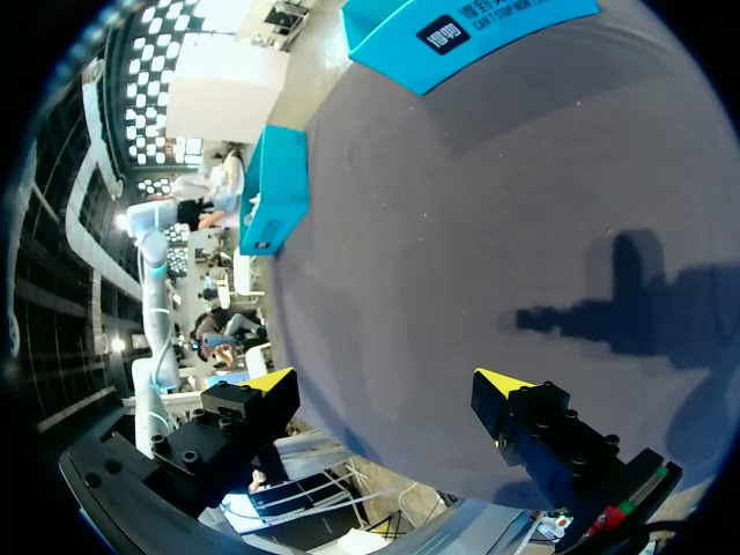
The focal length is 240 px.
Work out how far point (327,205) is from the camera's viewpoint.
A. 29.8 centimetres B. 52.2 centimetres
B
How far does the camera sit from point (474,232)?
A. 26.8 centimetres B. 68.1 centimetres C. 42.7 centimetres
A
Could you estimate how far point (482,185) is from the camera?
A. 25.3 centimetres B. 110.4 centimetres C. 52.8 centimetres D. 12.1 centimetres
A
What is the depth value of point (594,313)?
A. 16.7 centimetres B. 32.5 centimetres C. 8.6 centimetres
A
